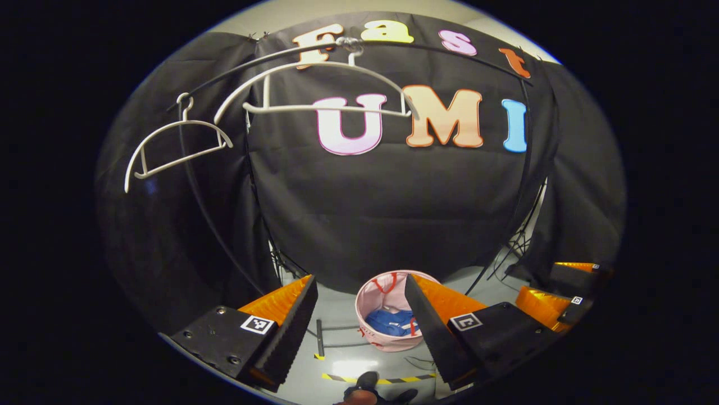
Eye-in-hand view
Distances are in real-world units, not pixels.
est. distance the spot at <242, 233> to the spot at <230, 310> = 88.3 cm
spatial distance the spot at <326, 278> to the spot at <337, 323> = 33.6 cm
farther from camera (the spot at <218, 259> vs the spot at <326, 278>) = the spot at <326, 278>
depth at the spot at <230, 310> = 6.3 cm
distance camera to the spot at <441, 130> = 60.7 cm
